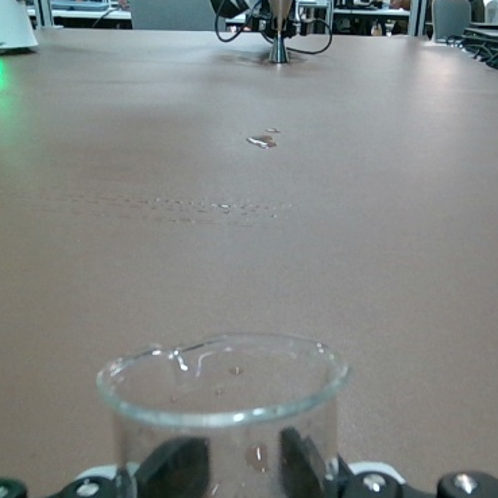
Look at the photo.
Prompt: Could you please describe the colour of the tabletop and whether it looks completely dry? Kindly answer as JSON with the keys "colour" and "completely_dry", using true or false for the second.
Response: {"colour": "greyish brown", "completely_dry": false}

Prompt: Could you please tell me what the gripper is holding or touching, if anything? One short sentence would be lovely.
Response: The gripper appears to be holding a clear, round-rimmed container between its dark fingers.

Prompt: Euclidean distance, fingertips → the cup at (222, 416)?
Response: about 5.5 cm

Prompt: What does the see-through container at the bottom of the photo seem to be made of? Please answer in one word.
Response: Glass

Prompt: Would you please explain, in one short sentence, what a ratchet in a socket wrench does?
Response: It lets the handle swing back freely in one direction while turning the fastener in the other.

